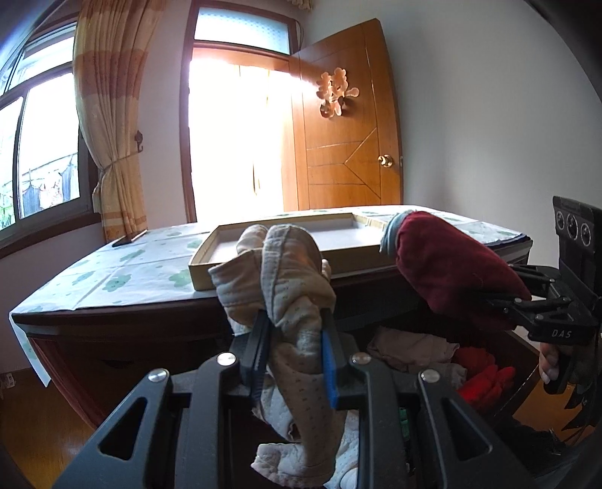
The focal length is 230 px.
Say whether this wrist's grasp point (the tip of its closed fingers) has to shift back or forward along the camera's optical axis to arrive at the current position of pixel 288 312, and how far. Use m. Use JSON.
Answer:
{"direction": "back", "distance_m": 0.041}

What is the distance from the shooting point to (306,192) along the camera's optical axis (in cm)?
127.5

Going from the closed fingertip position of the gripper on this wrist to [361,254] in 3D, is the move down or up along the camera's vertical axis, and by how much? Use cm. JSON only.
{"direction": "up", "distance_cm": 3.8}

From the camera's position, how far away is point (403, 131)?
0.81 metres

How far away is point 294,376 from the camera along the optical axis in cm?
7.9

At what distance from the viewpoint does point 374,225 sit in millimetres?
360

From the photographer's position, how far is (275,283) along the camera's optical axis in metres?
0.09

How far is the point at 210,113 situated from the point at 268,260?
193.3 centimetres

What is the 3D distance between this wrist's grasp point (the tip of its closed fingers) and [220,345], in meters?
0.11

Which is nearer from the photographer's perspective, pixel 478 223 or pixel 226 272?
pixel 226 272

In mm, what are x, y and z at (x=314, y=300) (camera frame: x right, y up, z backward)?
(8, -18, -94)

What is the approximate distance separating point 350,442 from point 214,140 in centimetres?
199.7

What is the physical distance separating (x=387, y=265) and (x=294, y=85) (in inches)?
52.34

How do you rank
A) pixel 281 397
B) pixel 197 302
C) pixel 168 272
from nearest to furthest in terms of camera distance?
1. pixel 281 397
2. pixel 197 302
3. pixel 168 272

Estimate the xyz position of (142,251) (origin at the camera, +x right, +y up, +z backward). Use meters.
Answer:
(-0.277, 0.011, -0.353)

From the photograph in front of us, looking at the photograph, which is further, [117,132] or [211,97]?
[211,97]

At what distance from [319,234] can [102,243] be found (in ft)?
2.96

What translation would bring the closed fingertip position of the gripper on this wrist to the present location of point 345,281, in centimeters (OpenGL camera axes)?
(4.7, 1.3, -7.9)

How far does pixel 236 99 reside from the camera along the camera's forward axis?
1.58 m

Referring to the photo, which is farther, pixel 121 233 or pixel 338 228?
pixel 121 233

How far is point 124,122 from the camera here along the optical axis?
0.63 meters

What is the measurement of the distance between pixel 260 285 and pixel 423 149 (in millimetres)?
994

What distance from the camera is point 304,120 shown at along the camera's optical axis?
1117 mm

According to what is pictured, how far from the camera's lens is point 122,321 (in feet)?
0.54

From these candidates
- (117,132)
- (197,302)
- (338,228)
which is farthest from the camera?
(117,132)

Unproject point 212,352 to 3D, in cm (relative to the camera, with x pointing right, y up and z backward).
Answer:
(-8.2, -9.4, -20.2)

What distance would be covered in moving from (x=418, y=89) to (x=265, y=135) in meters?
1.51
